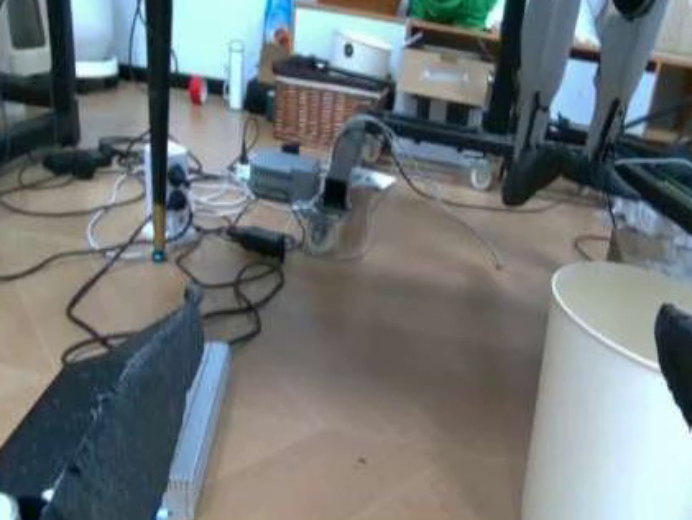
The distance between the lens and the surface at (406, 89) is 203 centimeters.
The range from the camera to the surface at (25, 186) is 141 centimeters.
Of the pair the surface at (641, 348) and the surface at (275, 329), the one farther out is the surface at (275, 329).
